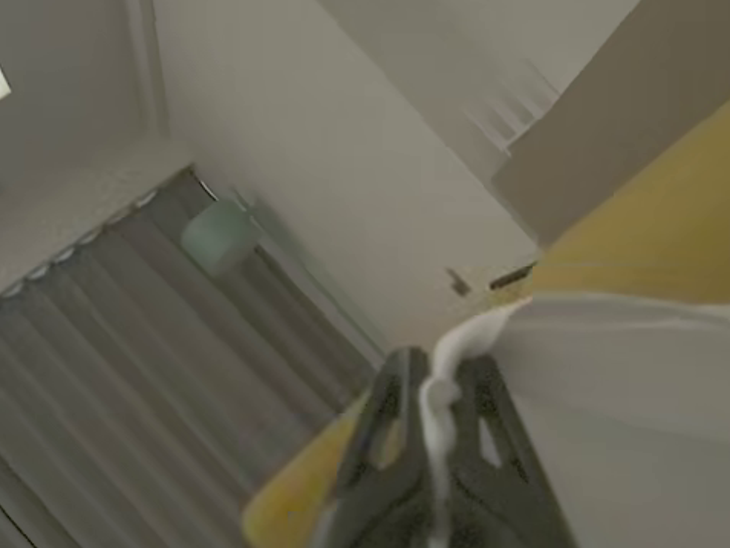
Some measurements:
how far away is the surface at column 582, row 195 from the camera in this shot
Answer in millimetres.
About 1563 millimetres.
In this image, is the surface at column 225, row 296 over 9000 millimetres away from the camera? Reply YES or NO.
NO.
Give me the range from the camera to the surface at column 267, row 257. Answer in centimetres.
About 368.7 centimetres.
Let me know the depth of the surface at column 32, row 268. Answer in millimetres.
About 3408 millimetres.
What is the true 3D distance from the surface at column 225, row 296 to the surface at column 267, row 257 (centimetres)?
About 27.4 centimetres.
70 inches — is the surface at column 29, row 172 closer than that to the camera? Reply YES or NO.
NO.
